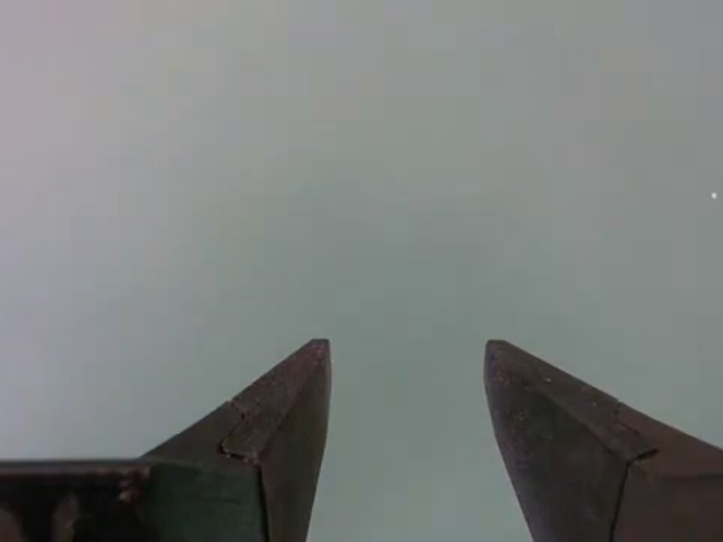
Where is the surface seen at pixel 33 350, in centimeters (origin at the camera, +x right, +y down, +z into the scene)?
(-13.4, 3.2, 19.8)

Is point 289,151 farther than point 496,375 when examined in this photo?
Yes

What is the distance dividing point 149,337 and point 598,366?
0.171 meters

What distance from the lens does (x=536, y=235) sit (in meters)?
0.180

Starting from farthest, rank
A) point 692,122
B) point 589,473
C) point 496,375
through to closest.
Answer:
point 692,122 → point 496,375 → point 589,473

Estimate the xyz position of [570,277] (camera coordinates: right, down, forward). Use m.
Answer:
(0.076, 0.003, 0.178)

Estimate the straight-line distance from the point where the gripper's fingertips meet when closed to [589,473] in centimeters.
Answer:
4.9

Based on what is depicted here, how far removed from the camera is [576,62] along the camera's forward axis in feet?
0.592

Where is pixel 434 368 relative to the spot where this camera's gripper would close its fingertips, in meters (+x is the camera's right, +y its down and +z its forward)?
(0.016, 0.016, 0.072)

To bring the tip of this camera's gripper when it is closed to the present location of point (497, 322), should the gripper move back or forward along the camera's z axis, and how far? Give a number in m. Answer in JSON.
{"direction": "forward", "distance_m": 0.070}

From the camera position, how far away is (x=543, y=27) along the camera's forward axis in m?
0.182

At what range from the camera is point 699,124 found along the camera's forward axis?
0.575 feet

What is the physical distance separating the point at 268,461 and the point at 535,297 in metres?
0.140

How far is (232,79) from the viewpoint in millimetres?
193

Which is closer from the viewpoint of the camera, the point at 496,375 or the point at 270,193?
the point at 496,375

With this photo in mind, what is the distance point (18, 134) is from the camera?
0.202 meters

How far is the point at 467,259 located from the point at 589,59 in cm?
8.7

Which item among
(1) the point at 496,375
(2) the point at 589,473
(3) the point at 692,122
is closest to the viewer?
(2) the point at 589,473

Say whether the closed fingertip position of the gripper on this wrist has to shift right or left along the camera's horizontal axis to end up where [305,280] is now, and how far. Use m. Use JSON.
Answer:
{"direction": "left", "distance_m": 0.032}

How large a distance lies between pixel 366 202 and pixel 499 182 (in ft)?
0.164

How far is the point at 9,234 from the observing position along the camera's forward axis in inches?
7.90

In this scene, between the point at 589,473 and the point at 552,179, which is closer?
the point at 589,473

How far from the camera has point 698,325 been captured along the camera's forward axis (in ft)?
0.567

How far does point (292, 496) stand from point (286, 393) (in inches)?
0.61

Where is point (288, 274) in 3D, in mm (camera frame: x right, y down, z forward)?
(-28, 1, 188)

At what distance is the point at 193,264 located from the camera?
0.630ft

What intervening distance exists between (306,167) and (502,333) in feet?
0.318
